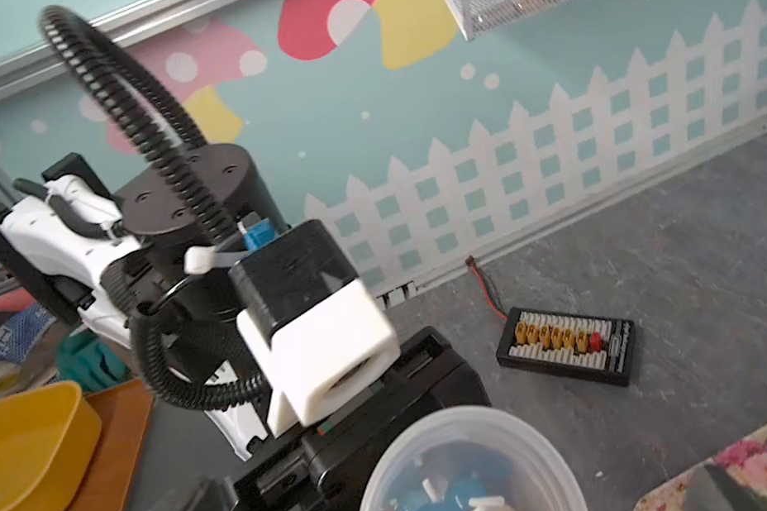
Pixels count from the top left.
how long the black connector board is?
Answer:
14.3 cm.
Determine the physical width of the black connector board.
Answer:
6.8 cm.
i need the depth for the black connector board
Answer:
60.8 cm.
